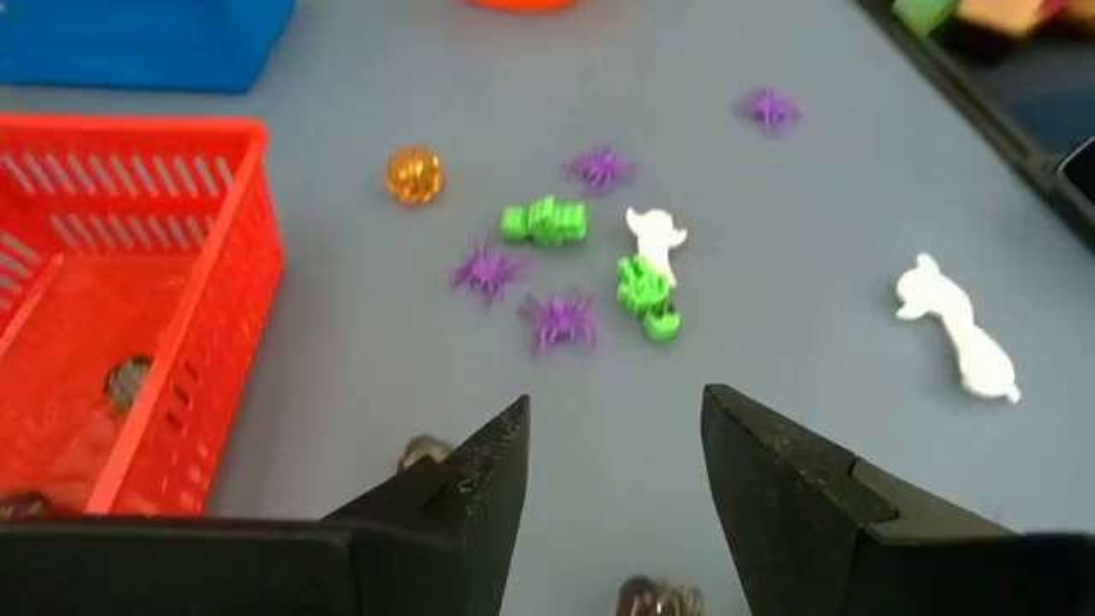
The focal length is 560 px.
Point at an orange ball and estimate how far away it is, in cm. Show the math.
Position in the image: (411, 175)
Edges: (414, 146), (414, 204)
Size in the image = 204 - 146 = 58 px
Real size ≈ 2.5 cm
Distance = focal length * real size / size in the image = 560 * 2.5 / 58 = 24.1 cm
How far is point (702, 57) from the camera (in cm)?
30.6
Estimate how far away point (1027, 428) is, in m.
0.189
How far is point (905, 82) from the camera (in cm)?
29.9
